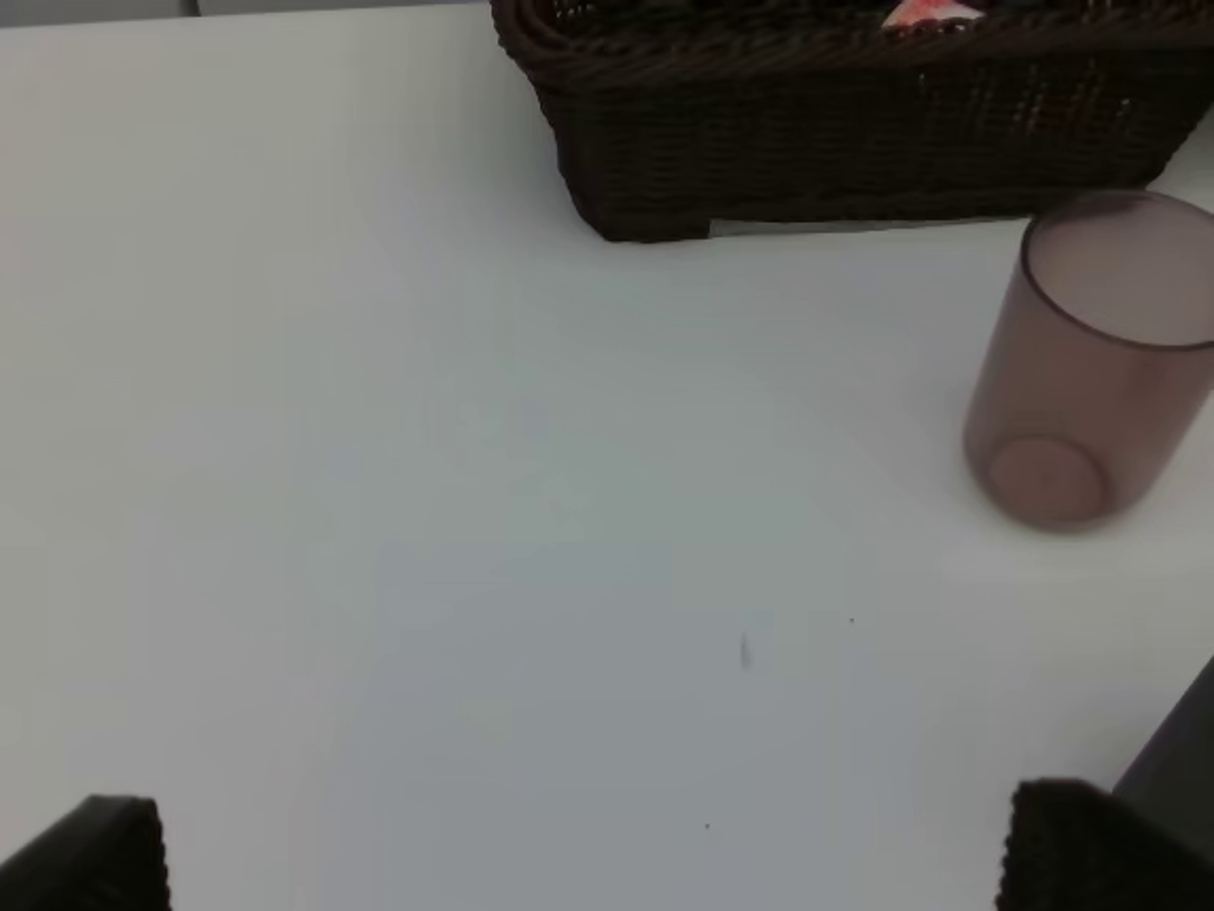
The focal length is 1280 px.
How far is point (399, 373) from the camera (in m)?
0.52
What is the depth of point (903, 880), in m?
0.38
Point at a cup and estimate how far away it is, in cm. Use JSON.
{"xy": [1098, 356], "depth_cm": 38.9}
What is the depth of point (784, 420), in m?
0.50
